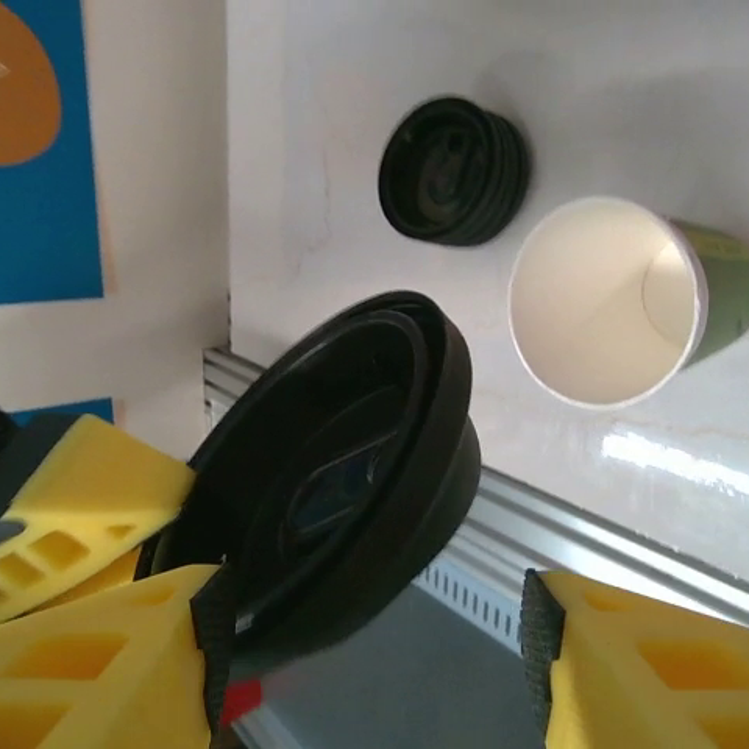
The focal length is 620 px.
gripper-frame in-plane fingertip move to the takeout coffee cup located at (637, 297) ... 14.6 cm right, then 4.3 cm down
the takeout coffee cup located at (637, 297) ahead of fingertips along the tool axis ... 25.9 cm
